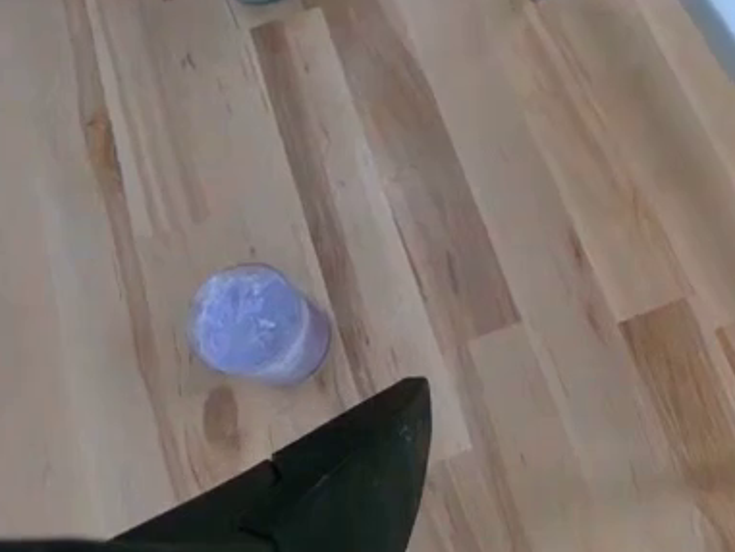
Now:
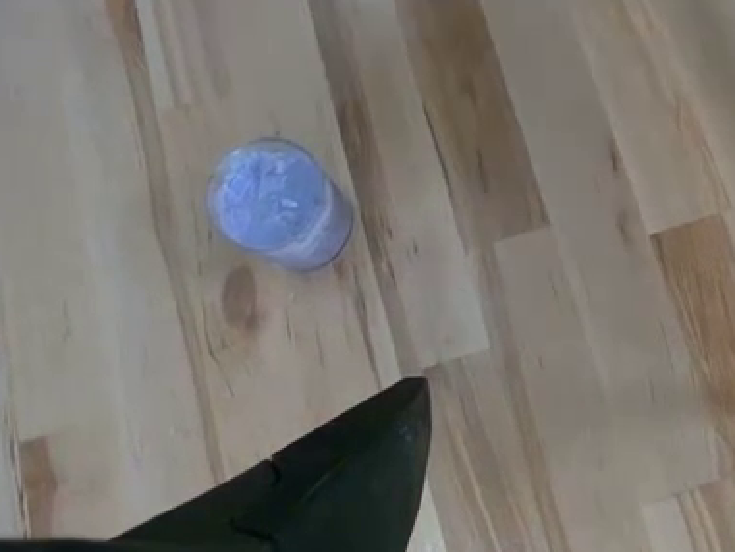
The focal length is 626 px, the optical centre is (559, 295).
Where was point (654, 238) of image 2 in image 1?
[623, 326]
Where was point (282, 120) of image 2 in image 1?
[258, 241]
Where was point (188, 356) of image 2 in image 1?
[171, 481]
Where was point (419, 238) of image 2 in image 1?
[396, 344]
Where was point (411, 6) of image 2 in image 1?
[377, 125]
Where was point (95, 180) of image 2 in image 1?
[75, 313]
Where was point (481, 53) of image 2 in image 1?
[445, 163]
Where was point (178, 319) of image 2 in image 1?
[160, 445]
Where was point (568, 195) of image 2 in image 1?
[537, 292]
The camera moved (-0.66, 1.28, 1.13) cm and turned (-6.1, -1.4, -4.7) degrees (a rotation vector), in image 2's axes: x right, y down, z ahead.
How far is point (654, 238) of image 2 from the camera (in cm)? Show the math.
In image 1: (623, 326)
Lens distortion: small
With the camera's turn undone = (623, 326) rotated by (6.1, 1.4, 4.7) degrees = (638, 265)
Shift in y = 265 - 238 = 27 px
Pixels from centre = 265 - 295 = -30 px
Depth = (focal length · move down - pixels from centre · move ahead) / shift = (626 · 1.28 - (-30) · 1.13) / 27 = (801.28 - (-33.9)) / 27 = 835.18 / 27 = 30.9 cm
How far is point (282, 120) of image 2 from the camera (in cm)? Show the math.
In image 1: (258, 241)
Lens distortion: small
With the camera's turn undone = (258, 241) rotated by (6.1, 1.4, 4.7) degrees = (280, 150)
Shift in y = 150 - 120 = 30 px
Pixels from centre = 150 - 295 = -145 px
Depth = (focal length · move down - pixels from centre · move ahead) / shift = (626 · 1.28 - (-145) · 1.13) / 30 = (801.28 - (-163.85)) / 30 = 965.13 / 30 = 32.2 cm
